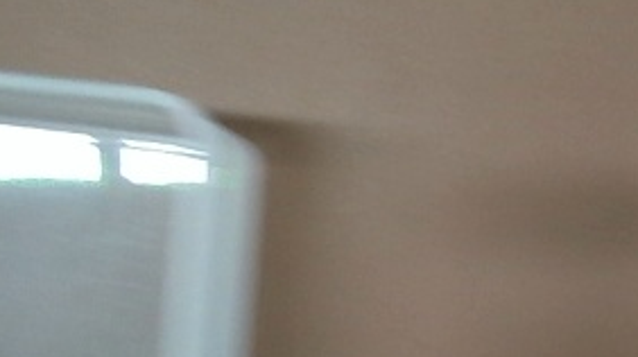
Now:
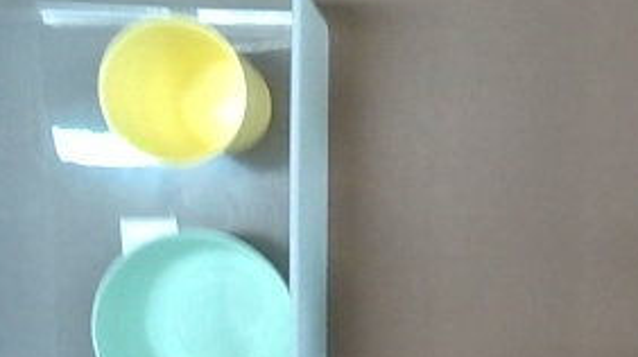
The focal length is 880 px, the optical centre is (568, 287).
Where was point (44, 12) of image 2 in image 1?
out of view
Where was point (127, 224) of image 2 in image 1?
out of view
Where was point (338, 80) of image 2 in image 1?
[261, 238]
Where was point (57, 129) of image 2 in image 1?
out of view
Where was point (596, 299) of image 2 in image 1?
out of view
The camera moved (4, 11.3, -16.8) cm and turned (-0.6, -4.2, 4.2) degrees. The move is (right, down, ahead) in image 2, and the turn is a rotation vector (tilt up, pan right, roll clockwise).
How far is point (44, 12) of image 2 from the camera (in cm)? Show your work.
Match in image 1: out of view, so can't triangulate
Estimated depth ≈ 52.9 cm
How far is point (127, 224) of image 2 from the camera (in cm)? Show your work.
Match in image 1: out of view, so can't triangulate
Estimated depth ≈ 54.6 cm
